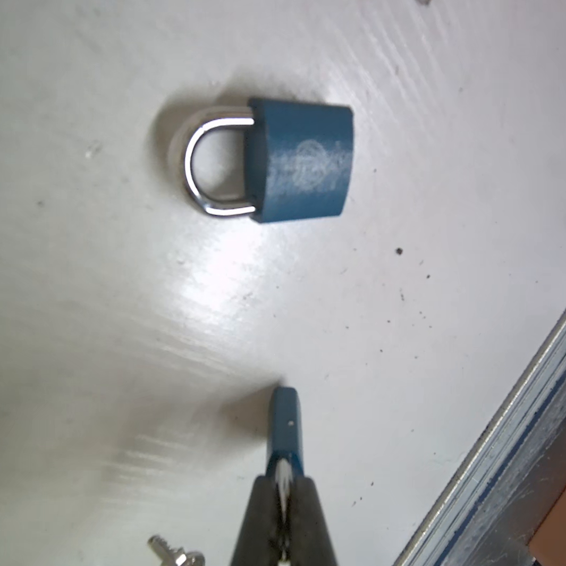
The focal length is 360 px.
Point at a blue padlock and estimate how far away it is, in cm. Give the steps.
Pixel: (300, 136)
Edges: (181, 152), (350, 168)
Span in pixels = sqrt((350 - 181)**2 + (168 - 152)**2) = 170 px
Real span ~ 3.9 cm
Distance = focal length * real span / span in pixels = 360 * 3.9 / 170 = 8.3 cm
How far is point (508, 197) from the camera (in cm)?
15.0
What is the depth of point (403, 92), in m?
0.100
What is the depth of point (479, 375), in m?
0.204
